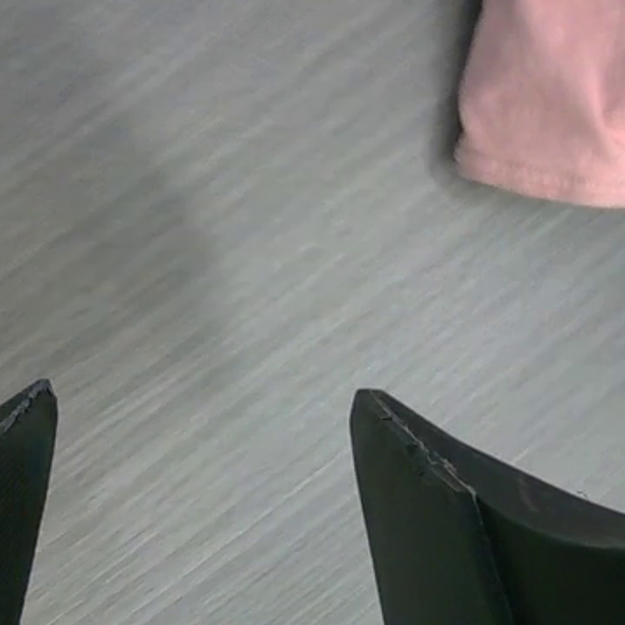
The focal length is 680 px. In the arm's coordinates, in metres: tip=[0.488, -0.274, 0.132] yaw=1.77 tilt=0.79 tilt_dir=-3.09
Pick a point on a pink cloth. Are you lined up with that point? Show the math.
Pink cloth: pixel (622, 78)
Where the gripper would land, going straight down: (168, 334)
Offset right in the picture ≈ 0.143 m
Offset up in the picture ≈ 0.086 m
Picture right, in the arm's axes = (cos(yaw), sin(yaw)) = (cos(1.77), sin(1.77)) = (-0.198, 0.980)
Picture up, in the arm's axes = (-sin(yaw), cos(yaw)) = (-0.980, -0.198)
Move = offset right × picture right + offset up × picture up = 0.143 × (-0.198, 0.980) + 0.086 × (-0.980, -0.198) = (-0.113, 0.123) m
New position = tip + move = (0.488, -0.274) + (-0.113, 0.123) = (0.375, -0.151) m
Length of the move = √((-0.113)² + 0.123²) = 0.167 m
Lined up (within 0.02 m)? 0.167 ≥ 0.02, so no
